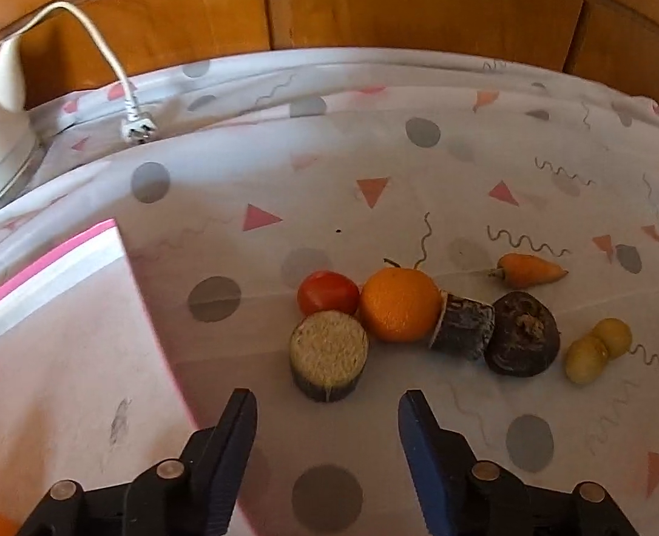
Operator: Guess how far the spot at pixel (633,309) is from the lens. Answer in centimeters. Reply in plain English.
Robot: I'd say 20.1 centimeters.
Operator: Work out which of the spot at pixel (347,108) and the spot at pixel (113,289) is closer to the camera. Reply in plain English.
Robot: It's the spot at pixel (113,289).
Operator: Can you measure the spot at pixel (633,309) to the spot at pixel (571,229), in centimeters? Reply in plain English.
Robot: Somewhere around 7.9 centimeters.
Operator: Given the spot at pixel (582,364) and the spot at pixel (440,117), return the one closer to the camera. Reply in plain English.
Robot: The spot at pixel (582,364) is the nearer one.
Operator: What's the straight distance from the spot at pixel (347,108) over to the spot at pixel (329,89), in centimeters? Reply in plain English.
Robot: Estimated: 6.0 centimeters.
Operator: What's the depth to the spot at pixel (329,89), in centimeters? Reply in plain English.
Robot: Roughly 32.7 centimeters.
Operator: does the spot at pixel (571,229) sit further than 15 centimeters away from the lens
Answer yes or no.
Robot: Yes
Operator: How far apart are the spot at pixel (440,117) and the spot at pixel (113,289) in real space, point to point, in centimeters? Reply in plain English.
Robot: About 28.7 centimeters.
